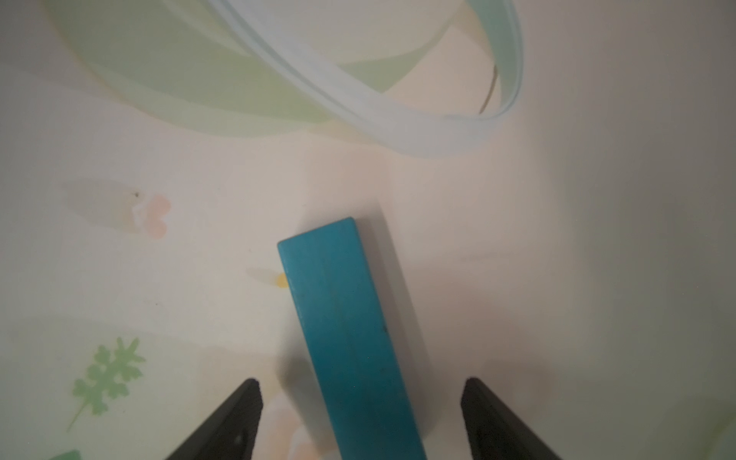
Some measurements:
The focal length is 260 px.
Operator: please estimate depth for pixel (358, 87)
Report lengths in cm. Tell me briefly.
Robot: Estimated at 11.1 cm.
Operator: Along the viewing direction, how far away is pixel (316, 64) in cm? Answer in a sentence.
Robot: It's about 11.1 cm away.
Operator: Need depth of pixel (87, 122) from the camera. Report lengths in cm. Tell me briefly.
Robot: Roughly 11.2 cm.
Operator: Find the depth of pixel (417, 18). Report lengths in cm. Answer in a sentence.
Robot: That's 11.1 cm.
Operator: What is the true 3D distance from pixel (316, 64) to pixel (493, 159) in cm? Tell me briefly.
Robot: Roughly 8.5 cm in a straight line.
Operator: what's the real distance pixel (417, 18) to pixel (556, 63)
Report lengths in cm. Tell me briefly.
Robot: roughly 6.2 cm
